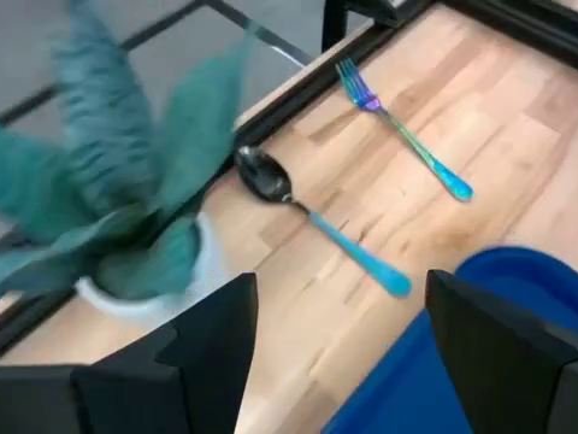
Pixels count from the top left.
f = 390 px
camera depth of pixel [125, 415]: 4.3 centimetres
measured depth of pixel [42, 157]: 21.8 centimetres
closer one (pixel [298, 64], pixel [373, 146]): pixel [373, 146]
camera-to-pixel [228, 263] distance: 35.1 centimetres
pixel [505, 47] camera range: 48.0 centimetres
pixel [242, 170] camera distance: 38.4 centimetres
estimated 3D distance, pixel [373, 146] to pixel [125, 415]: 39.4 centimetres
